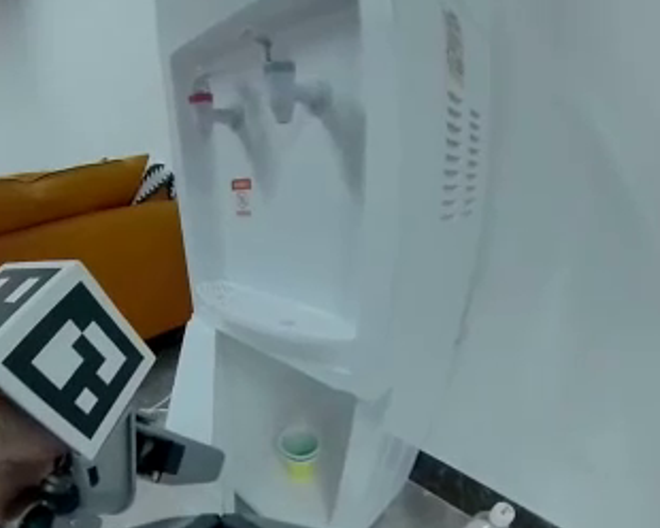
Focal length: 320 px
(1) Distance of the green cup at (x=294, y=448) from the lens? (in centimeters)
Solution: approx. 50.4 cm
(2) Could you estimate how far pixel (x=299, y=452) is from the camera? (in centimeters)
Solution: approx. 50.0 cm
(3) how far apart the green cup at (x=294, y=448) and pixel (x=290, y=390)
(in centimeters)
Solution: approx. 10.7 cm
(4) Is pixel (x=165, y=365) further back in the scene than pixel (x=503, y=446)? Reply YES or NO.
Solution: YES
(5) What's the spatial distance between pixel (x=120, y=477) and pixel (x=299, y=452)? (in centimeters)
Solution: approx. 46.1 cm
